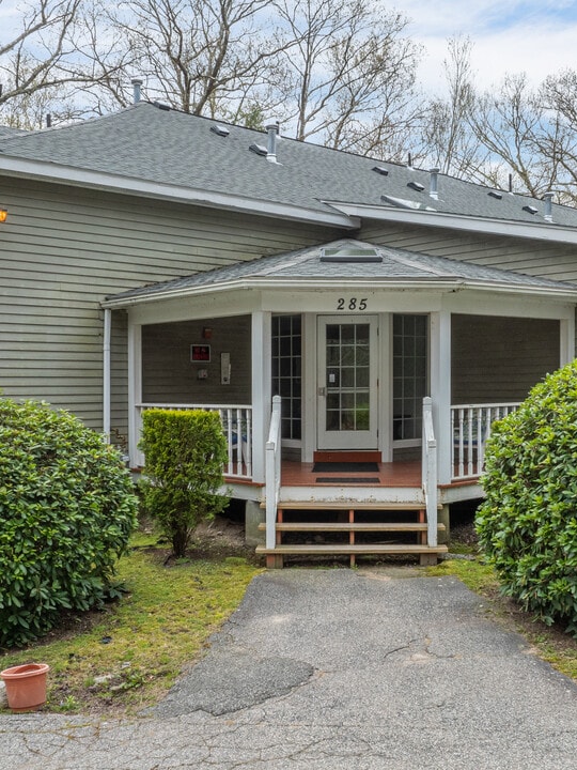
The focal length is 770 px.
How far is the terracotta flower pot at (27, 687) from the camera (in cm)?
384.8
